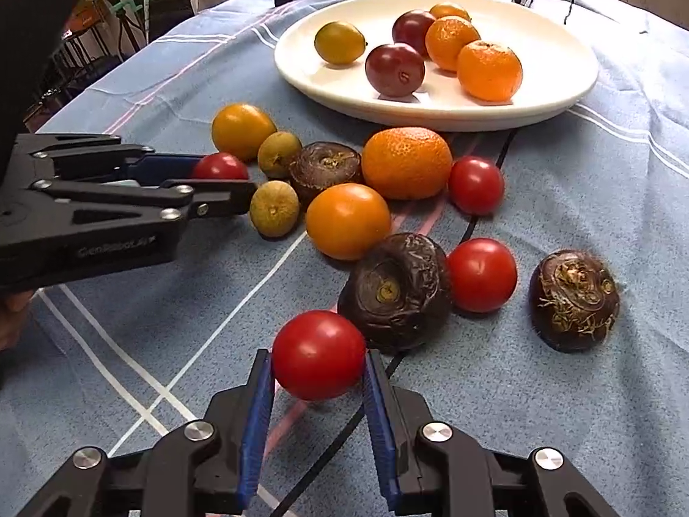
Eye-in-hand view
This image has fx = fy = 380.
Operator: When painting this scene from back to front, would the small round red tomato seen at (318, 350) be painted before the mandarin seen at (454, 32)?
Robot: no
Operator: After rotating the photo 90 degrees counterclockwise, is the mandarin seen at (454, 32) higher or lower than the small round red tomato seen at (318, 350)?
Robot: higher
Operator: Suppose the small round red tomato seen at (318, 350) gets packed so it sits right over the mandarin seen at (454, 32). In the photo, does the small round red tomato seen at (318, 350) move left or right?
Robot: right
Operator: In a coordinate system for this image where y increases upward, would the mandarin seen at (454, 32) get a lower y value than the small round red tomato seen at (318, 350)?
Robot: no
